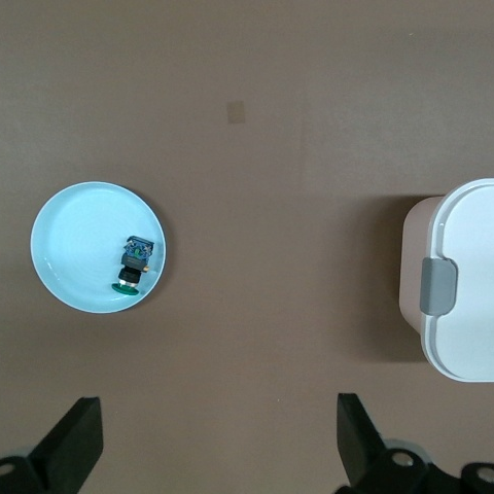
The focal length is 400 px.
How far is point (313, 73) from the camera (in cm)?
54.7
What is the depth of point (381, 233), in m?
0.586
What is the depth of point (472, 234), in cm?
43.3
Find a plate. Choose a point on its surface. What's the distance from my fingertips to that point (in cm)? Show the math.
Where the fingertips would meet: pixel (222, 402), depth ≈ 16.4 cm
Plate: pixel (82, 228), depth ≈ 56.3 cm
Forward = object depth - fingertip depth = 56.3 - 16.4 = 39.9 cm
Right of the fingertips ≈ -22.3 cm
Down from the fingertips ≈ -9.4 cm
Straight-line distance = √(forward² + right² + down²) = √(39.9² + (-22.3)² + (-9.4)²) = 46.7 cm
